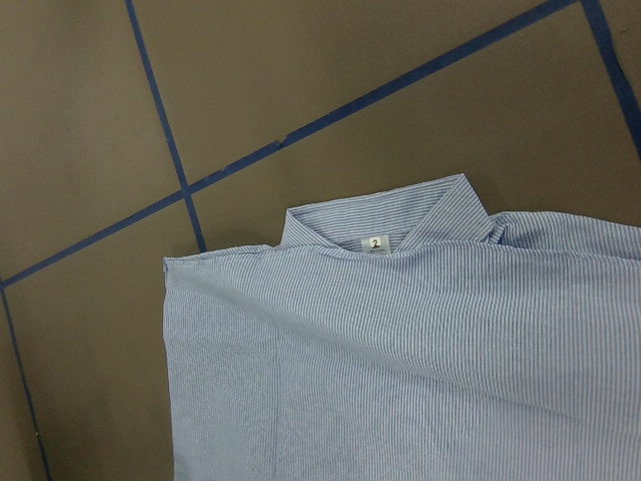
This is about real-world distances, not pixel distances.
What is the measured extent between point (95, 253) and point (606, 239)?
538 mm

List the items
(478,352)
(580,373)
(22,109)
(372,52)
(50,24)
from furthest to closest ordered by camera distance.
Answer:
(22,109) > (50,24) > (372,52) > (478,352) > (580,373)

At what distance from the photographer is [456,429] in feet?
1.230

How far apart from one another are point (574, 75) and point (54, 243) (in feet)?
2.010

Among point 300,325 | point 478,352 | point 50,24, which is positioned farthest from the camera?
point 50,24

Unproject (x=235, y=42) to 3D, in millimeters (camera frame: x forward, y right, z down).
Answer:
(453, -84, -192)

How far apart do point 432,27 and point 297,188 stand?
0.574 feet

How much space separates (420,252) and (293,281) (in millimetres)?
116

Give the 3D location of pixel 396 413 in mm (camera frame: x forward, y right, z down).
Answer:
(397, 64, 150)

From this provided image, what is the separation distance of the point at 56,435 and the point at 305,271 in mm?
483

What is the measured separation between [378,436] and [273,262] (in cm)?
18.0

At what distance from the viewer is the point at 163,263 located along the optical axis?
512 mm

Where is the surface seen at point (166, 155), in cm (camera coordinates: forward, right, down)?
(50.5, -16.9, -9.1)

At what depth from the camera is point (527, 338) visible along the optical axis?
0.337 m

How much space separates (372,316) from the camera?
15.18 inches

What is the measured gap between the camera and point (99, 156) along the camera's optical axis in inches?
21.90

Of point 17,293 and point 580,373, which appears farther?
point 17,293

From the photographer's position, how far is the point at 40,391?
0.646 metres

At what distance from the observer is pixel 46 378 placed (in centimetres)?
63.7

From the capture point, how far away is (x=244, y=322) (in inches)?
17.90

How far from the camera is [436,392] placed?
381mm

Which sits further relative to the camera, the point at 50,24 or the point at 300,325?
the point at 50,24

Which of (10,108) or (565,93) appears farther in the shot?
(10,108)
